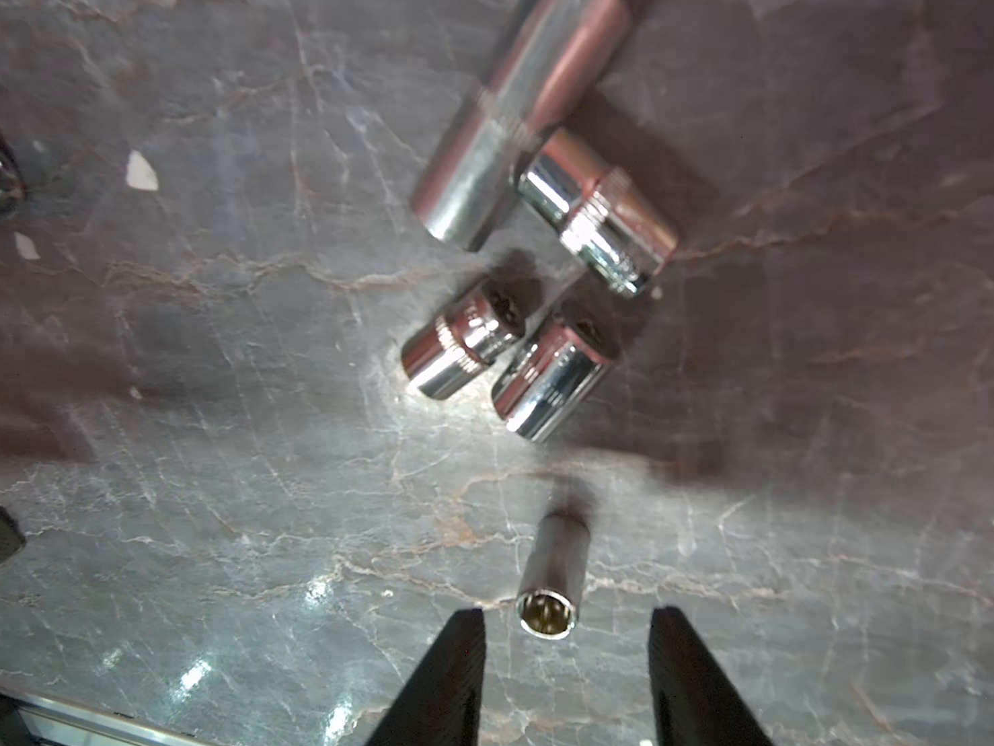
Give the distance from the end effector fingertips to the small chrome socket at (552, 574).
I'd put it at 17 mm.
